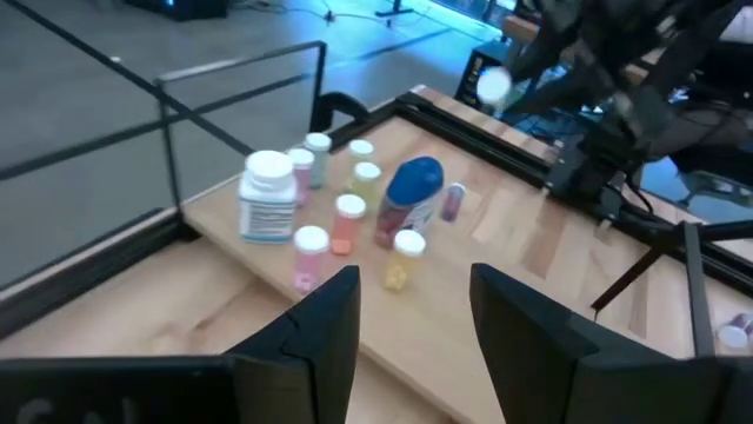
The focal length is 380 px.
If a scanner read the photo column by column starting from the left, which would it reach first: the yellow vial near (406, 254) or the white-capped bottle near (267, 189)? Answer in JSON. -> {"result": "the white-capped bottle"}
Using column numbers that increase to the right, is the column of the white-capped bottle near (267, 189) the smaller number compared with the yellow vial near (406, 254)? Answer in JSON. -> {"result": "yes"}
